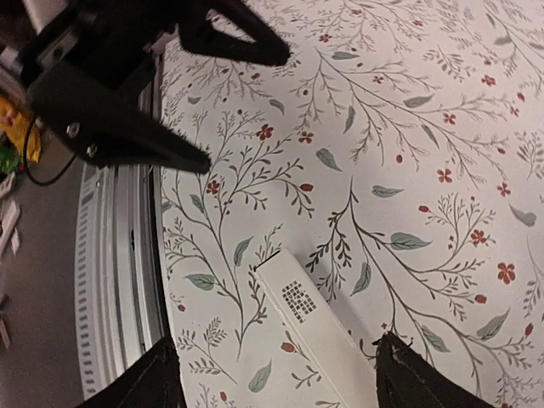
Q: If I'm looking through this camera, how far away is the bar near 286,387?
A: Its depth is about 7.3 inches.
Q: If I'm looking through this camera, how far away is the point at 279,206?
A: Its depth is about 9.9 inches.
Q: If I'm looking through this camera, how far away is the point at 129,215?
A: Its depth is about 12.4 inches.
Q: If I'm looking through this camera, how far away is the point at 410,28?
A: Its depth is about 11.5 inches.
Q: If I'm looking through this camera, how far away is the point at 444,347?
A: Its depth is about 6.3 inches.
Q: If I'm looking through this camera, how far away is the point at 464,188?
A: Its depth is about 7.9 inches.
